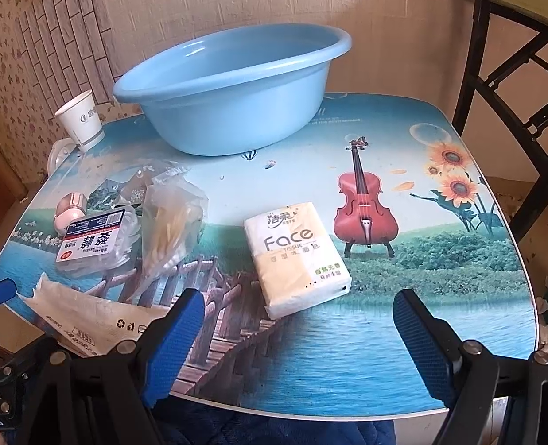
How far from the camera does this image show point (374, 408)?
4.21 inches

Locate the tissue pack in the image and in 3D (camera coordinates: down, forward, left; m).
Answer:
[296,258], at (0.020, 0.148, -0.012)

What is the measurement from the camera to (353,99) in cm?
31.5

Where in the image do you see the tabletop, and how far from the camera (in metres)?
(387, 338), 0.131 metres

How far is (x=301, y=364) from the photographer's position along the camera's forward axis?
0.13 m

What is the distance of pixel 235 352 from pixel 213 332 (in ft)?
0.06

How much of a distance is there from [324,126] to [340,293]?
0.639 feet

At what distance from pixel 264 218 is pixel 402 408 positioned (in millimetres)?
138

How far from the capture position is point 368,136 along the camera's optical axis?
25.6 cm

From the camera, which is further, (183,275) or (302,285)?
(183,275)

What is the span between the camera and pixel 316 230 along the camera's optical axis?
161 millimetres

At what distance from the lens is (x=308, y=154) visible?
0.25 m

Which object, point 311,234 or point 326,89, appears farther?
point 326,89

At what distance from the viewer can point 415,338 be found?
0.08 m

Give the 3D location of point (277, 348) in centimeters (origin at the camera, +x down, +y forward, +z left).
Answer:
(6.9, 13.8, -0.1)

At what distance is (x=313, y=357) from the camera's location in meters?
0.13

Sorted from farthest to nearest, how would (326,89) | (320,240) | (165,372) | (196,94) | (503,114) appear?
(326,89), (503,114), (196,94), (320,240), (165,372)

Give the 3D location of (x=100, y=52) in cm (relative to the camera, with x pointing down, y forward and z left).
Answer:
(-59.2, 67.9, 64.1)

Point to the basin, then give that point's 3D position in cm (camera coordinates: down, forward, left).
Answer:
(227, 107), at (-8.9, 19.7, 3.7)

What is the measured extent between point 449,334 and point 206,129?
0.22 meters
